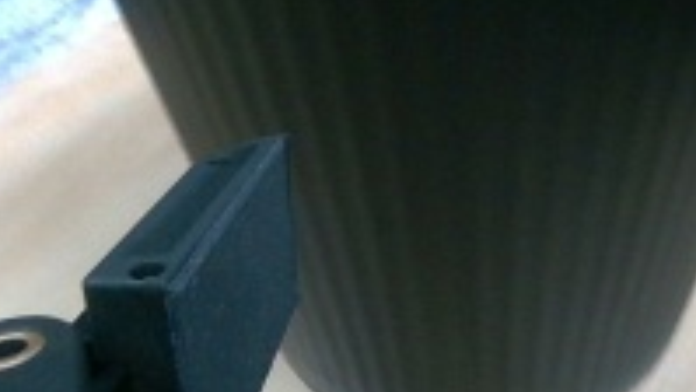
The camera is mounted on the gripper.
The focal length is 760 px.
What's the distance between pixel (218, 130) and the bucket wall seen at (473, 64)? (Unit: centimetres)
Just about 7.6 cm.
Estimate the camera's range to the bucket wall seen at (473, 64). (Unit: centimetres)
15.6 cm from the camera.
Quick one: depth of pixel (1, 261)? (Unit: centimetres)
About 39.9 cm.
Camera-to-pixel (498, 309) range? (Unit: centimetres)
21.9 cm or so.
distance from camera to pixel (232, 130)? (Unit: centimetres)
About 19.9 cm.
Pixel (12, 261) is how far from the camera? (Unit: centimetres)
Maybe 39.8 cm.
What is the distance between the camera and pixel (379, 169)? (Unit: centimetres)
Approximately 18.4 cm.
